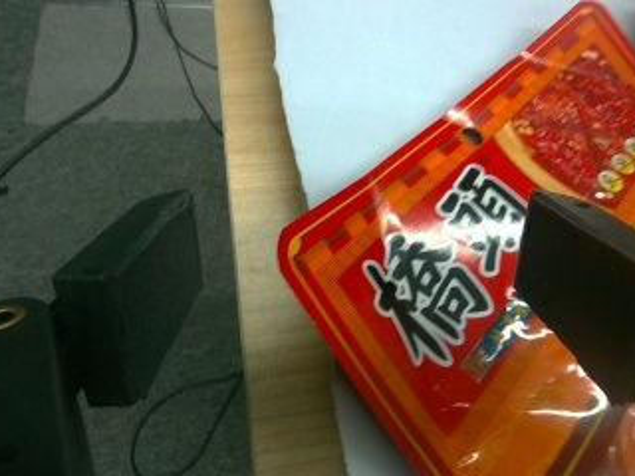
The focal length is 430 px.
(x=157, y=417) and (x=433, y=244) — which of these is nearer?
(x=433, y=244)

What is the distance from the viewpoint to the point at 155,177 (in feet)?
3.352

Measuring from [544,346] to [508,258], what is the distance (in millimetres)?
26

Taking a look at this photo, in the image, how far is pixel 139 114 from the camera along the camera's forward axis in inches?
42.91

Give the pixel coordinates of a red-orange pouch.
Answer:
(510, 246)

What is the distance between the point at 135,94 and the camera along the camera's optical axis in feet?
3.652

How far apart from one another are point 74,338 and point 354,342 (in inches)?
2.31

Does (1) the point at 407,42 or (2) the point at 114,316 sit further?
(1) the point at 407,42

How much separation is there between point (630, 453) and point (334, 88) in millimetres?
132

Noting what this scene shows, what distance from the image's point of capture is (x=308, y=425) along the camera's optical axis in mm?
125

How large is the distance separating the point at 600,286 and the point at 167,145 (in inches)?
43.18

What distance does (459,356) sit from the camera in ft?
0.353

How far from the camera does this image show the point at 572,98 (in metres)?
0.157

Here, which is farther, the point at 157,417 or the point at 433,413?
the point at 157,417

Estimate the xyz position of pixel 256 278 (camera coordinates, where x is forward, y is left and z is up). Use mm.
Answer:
(145, 20, -14)

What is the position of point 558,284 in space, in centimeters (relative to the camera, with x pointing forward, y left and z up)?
(8.7, -5.0, -1.0)

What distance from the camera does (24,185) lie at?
0.982 m

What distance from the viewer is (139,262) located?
7.5 cm
